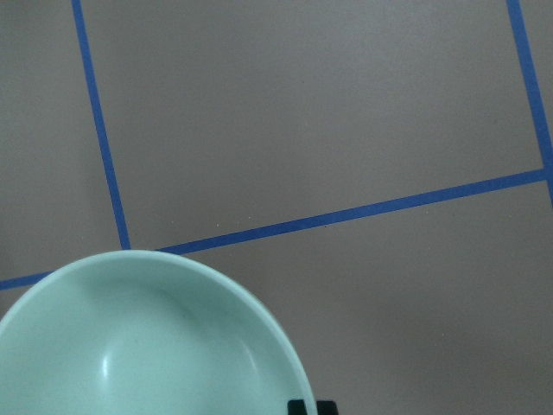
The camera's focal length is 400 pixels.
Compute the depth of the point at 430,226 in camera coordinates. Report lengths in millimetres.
350 millimetres

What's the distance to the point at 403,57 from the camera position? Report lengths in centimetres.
35.3 centimetres

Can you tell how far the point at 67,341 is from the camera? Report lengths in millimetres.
180 millimetres

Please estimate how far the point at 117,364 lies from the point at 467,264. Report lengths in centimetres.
28.9 centimetres

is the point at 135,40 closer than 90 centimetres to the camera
yes

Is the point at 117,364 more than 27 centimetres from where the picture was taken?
no

